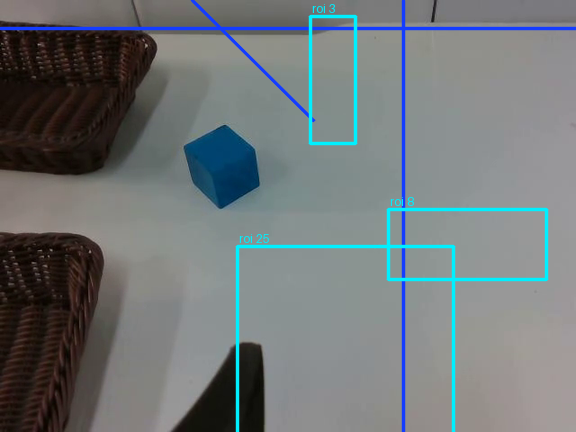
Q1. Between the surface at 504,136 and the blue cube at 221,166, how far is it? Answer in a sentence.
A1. The distance of the blue cube at 221,166 from the surface at 504,136 is about 29.5 centimetres.

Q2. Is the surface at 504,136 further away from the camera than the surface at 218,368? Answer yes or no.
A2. Yes

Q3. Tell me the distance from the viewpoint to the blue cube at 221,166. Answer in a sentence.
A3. From the viewpoint of this photo, the blue cube at 221,166 is 49.5 centimetres away.

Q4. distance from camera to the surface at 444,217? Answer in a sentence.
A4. The camera sees the surface at 444,217 at a depth of 50.3 centimetres.

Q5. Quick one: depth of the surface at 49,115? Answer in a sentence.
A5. The surface at 49,115 is at a depth of 61.0 centimetres.

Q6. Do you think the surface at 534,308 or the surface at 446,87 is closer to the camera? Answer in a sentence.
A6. Depth-wise, of the surface at 534,308 and the surface at 446,87, the nearer is the surface at 534,308.

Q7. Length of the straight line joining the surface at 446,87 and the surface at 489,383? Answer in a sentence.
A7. A straight line from the surface at 446,87 to the surface at 489,383 would be 35.9 centimetres long.

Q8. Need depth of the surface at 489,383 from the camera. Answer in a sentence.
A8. Looking through the camera, the surface at 489,383 is about 39.9 centimetres away.

